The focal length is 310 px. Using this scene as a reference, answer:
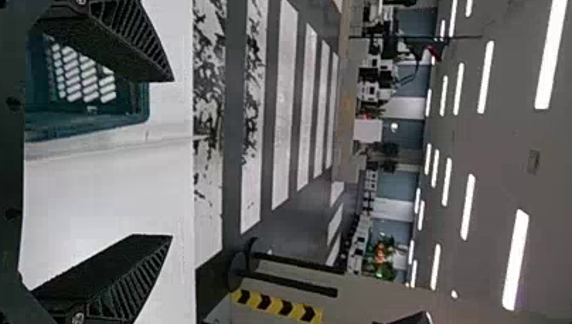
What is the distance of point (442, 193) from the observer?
856.8 centimetres

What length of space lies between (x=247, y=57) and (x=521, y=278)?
373.3 cm

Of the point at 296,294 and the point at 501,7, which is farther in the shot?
the point at 501,7

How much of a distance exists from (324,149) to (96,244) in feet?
17.921

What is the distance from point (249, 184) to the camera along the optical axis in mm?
2791

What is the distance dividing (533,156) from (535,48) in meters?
1.377

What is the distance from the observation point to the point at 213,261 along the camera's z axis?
2307 mm

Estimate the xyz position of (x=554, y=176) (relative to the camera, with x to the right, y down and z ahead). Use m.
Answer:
(2.606, 0.138, 3.008)

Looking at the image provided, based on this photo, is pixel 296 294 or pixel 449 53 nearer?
pixel 296 294

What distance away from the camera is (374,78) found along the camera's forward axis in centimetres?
885.6

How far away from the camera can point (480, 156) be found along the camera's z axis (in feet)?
17.736

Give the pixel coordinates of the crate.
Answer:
(87, 123)

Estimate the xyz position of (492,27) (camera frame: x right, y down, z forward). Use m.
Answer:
(3.684, -2.412, 5.485)

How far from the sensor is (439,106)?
10499 millimetres

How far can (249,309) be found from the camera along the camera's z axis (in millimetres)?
2662

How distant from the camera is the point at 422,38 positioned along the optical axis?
5777mm

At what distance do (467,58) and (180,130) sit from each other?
815.2 centimetres

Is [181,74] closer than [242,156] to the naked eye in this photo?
Yes
